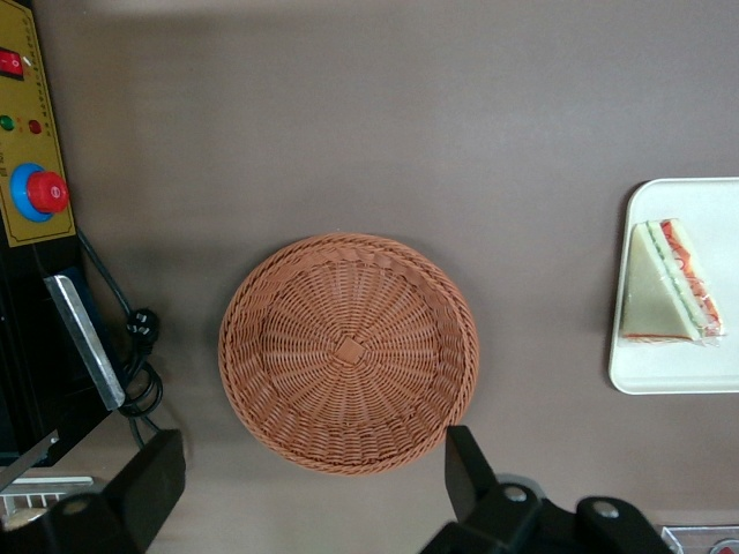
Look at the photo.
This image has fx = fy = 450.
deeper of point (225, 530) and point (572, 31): point (225, 530)
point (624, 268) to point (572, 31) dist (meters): 0.27
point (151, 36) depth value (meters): 0.48
